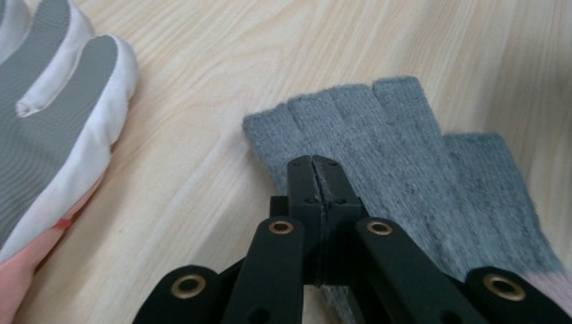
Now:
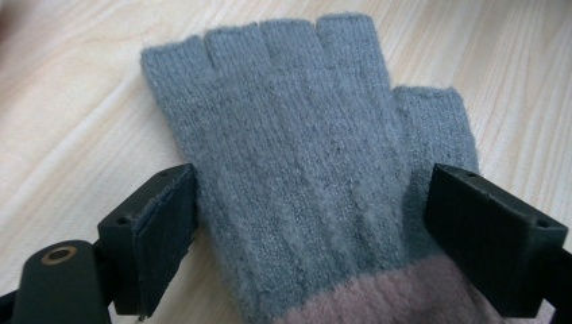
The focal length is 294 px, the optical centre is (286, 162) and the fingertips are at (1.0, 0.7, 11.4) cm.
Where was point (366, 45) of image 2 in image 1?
[416, 102]
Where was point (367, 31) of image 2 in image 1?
[416, 90]
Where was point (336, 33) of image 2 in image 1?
[391, 93]
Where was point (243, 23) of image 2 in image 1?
[316, 90]
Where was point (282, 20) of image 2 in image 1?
[345, 86]
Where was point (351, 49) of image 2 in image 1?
[405, 106]
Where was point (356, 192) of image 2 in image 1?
[433, 225]
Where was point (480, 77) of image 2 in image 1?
[508, 121]
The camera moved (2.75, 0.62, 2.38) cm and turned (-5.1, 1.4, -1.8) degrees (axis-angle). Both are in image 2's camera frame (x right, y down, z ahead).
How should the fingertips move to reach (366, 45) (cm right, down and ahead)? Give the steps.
Match in image 1: (416, 102)
Lens distortion: small
With the camera's turn undone = (416, 102) rotated by (5.1, -1.4, 1.8) degrees = (412, 79)
Disparity in x = 412 - 366 = 46 px
Pixels from centre = 412 - 286 = 126 px
Depth = (focal length * move right - pixels from centre * move ahead) / disparity = (294 * 2.75 - 126 * 2.38) / 46 = (808.5 - 299.88) / 46 = 508.62 / 46 = 11.1 cm
Right of the camera = (x - centre x) * depth / focal length = (366 - 286) * 11.1 / 294 = 3.0 cm
Down from the camera = (y - centre y) * depth / focal length = (45 - 162) * 11.1 / 294 = -4.4 cm
From the fingertips = (right, down, depth) - fingertips = (3.0, -4.4, 11.1) - (1.0, 0.7, 11.4) = (2.0, -5.1, -0.3) cm
Is that point where the fingertips would close? no
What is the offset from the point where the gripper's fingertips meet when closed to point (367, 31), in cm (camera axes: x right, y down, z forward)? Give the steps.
Match in image 1: (416, 90)
Lens distortion: small
With the camera's turn undone = (416, 90) rotated by (5.1, -1.4, 1.8) degrees = (413, 67)
Disparity in x = 413 - 367 = 46 px
Pixels from centre = 413 - 286 = 127 px
Depth = (focal length * move right - pixels from centre * move ahead) / disparity = (294 * 2.75 - 127 * 2.38) / 46 = (808.5 - 302.26) / 46 = 506.24 / 46 = 11.0 cm
Right of the camera = (x - centre x) * depth / focal length = (367 - 286) * 11.0 / 294 = 3.0 cm
Down from the camera = (y - centre y) * depth / focal length = (31 - 162) * 11.0 / 294 = -4.9 cm
From the fingertips = (right, down, depth) - fingertips = (3.0, -4.9, 11.0) - (1.0, 0.7, 11.4) = (2.0, -5.6, -0.4) cm
Is that point where the fingertips would close? no
